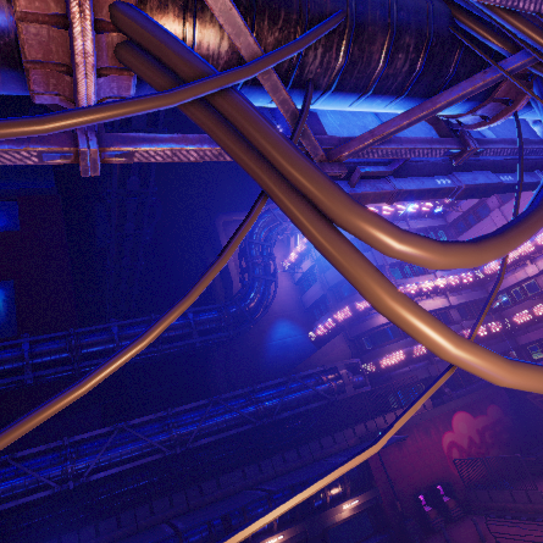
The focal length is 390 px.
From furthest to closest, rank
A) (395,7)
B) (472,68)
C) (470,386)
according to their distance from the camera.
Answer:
(470,386) → (472,68) → (395,7)

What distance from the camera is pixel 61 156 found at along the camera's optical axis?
334 cm

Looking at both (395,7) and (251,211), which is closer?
(251,211)

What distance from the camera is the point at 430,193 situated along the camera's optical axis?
6157 mm

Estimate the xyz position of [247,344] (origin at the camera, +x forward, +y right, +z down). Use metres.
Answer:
(35.23, -2.30, 6.58)

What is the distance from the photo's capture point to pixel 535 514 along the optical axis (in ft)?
69.5

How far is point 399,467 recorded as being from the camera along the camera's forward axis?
25.2 meters

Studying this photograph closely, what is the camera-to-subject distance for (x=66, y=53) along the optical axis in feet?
8.58

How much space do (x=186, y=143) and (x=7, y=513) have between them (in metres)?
23.6

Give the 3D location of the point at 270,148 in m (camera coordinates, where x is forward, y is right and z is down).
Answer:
(2.52, -0.01, -0.80)

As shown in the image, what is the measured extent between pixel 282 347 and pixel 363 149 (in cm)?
3305

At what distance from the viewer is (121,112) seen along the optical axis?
206 centimetres

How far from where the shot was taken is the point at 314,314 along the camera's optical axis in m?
38.7

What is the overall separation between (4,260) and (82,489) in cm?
2374

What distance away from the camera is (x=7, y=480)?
17029mm

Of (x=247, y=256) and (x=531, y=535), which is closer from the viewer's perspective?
(x=531, y=535)

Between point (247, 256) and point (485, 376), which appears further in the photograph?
point (247, 256)

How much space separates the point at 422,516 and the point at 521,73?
86.6 feet

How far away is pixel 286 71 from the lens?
3514mm

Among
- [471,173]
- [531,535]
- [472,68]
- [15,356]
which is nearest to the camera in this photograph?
[472,68]

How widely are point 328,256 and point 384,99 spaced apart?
2.64 meters

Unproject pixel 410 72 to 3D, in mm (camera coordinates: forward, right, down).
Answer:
(4085, 1425, -2059)

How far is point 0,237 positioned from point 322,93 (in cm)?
3947
